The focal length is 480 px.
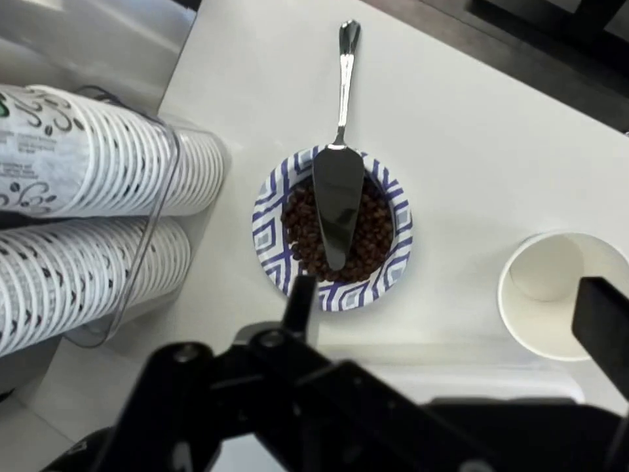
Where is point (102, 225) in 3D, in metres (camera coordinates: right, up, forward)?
(-0.184, 0.009, 0.438)

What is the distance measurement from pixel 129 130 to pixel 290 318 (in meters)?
0.30

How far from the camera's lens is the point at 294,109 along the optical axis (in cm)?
47.5

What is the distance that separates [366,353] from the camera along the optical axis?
1.494 ft

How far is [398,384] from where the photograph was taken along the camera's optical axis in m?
0.33

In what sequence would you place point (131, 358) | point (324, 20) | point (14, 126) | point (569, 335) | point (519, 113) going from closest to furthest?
point (14, 126)
point (569, 335)
point (519, 113)
point (324, 20)
point (131, 358)

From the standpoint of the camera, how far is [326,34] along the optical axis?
45.6 cm

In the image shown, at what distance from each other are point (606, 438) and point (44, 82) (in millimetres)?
476

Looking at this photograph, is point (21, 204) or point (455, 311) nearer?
point (21, 204)

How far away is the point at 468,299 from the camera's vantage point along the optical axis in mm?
437

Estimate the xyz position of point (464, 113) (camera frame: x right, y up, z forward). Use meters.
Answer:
(0.134, 0.110, 0.422)

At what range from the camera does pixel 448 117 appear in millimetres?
427

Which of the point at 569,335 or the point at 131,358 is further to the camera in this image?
the point at 131,358

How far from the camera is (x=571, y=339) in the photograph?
0.34 meters

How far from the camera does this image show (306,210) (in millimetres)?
465

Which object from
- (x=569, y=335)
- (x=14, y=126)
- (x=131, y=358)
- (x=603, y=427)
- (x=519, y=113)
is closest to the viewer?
(x=603, y=427)

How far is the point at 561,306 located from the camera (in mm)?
398

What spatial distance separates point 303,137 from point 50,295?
25.3 cm

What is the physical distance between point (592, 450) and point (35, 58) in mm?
475

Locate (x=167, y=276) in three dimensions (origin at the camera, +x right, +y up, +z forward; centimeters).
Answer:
(-14.7, -4.1, 49.9)

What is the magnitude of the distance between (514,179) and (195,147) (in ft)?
0.95

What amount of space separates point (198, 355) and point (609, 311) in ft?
0.37

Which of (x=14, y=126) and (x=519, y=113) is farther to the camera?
(x=519, y=113)
